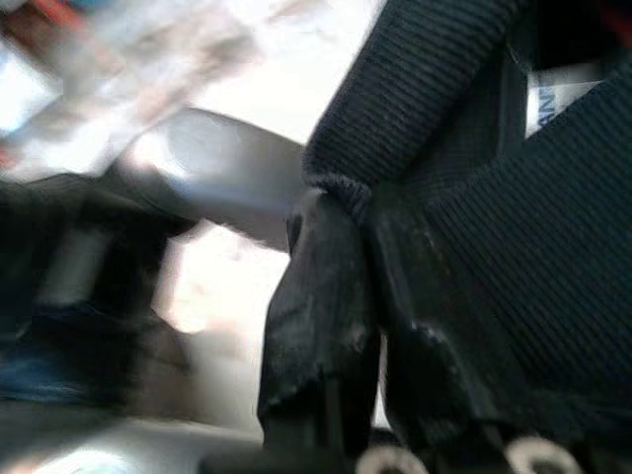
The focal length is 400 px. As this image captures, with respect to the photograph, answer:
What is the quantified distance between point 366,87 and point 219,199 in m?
0.225

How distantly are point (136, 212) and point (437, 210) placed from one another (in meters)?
0.254

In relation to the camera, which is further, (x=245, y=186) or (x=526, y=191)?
(x=245, y=186)

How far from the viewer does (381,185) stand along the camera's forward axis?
8.1 centimetres

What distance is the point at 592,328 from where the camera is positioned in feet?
0.220

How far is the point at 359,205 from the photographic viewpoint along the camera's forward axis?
0.252ft

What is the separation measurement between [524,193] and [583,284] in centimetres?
1.9

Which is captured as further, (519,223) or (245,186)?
(245,186)

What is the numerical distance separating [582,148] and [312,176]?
52mm

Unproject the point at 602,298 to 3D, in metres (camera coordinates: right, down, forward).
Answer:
(0.049, 0.012, 0.067)

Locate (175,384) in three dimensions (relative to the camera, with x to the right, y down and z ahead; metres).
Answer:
(-0.279, 0.303, 0.783)

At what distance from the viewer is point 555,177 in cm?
7.5

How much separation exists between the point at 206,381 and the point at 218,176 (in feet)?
2.354

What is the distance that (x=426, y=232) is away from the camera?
65mm

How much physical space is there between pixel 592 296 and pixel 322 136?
0.060 meters

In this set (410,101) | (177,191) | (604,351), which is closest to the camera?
(604,351)

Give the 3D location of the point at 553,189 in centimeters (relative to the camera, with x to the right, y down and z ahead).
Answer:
(4.5, -0.8, 7.4)

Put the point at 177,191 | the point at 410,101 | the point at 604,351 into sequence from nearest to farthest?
1. the point at 604,351
2. the point at 410,101
3. the point at 177,191

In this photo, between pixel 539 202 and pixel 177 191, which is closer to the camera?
pixel 539 202

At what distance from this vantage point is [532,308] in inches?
2.77

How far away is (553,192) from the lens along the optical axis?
74mm

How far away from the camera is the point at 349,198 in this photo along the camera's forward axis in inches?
3.12

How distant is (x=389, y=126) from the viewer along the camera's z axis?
87 mm
